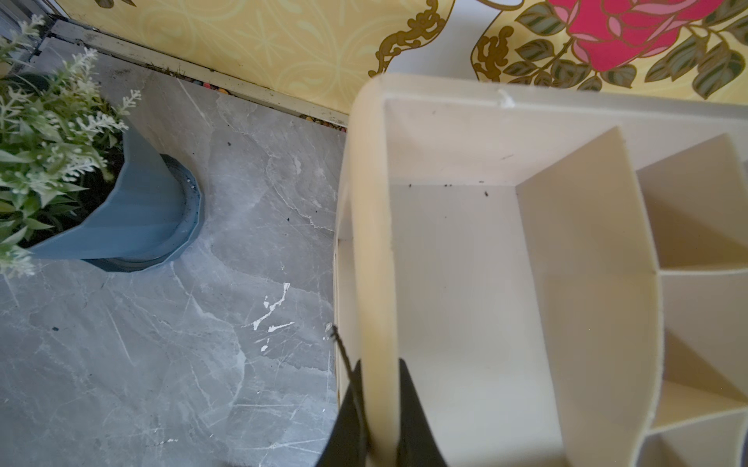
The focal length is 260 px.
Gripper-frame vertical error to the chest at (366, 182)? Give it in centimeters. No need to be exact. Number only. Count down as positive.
-6
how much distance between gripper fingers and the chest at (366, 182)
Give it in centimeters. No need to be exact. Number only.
7
